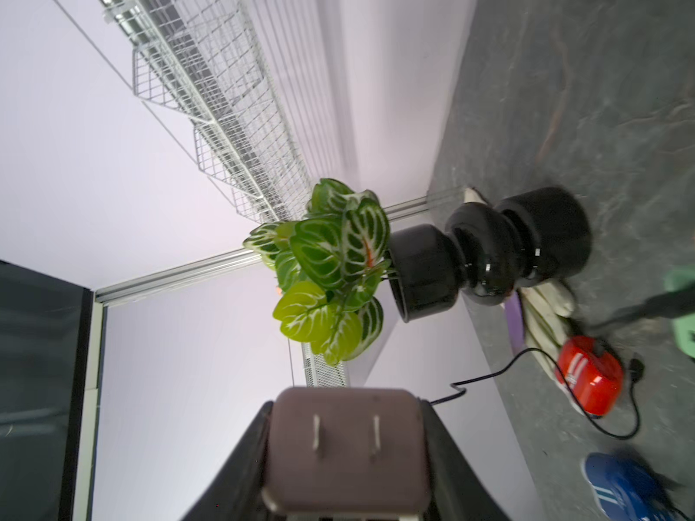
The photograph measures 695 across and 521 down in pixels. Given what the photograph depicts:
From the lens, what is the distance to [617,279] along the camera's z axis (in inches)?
10.07

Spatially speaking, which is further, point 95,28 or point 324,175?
point 324,175

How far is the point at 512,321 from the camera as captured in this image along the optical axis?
43.8 cm

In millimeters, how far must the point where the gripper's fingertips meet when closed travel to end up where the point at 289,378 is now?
658

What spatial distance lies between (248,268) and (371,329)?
636 mm

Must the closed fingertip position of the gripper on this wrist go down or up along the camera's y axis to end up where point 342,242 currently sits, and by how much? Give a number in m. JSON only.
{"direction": "up", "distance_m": 0.060}

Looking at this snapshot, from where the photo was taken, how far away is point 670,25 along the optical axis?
174 millimetres

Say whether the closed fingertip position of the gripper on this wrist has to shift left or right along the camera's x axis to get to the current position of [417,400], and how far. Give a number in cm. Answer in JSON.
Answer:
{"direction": "right", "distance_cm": 2.0}

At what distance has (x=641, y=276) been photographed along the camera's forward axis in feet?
0.769

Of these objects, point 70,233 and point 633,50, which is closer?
point 633,50

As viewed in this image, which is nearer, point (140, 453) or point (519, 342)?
point (519, 342)

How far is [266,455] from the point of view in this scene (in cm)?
7.3

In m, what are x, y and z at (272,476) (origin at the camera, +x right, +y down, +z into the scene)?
(-0.018, 0.047, 0.069)

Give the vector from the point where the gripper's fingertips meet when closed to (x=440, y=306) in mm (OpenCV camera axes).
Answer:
(91, -7, 190)

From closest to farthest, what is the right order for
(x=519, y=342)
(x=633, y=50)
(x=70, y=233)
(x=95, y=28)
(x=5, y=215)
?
(x=633, y=50), (x=95, y=28), (x=519, y=342), (x=5, y=215), (x=70, y=233)

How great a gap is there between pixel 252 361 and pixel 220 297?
19.1 centimetres

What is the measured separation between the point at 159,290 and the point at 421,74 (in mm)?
815

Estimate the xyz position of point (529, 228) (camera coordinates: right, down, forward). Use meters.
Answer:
(0.172, -0.028, 0.278)

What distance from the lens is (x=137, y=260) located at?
2.355ft

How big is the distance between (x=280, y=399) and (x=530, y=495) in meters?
0.723

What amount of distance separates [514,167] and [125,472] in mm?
971

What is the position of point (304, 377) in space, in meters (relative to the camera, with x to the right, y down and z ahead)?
(-0.101, 0.258, 0.696)

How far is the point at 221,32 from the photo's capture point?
1.101 feet

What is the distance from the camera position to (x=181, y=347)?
76.1 centimetres

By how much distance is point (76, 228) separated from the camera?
1.841 feet

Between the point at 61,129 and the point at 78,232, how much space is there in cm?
26.8

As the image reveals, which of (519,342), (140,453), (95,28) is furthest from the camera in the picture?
(140,453)
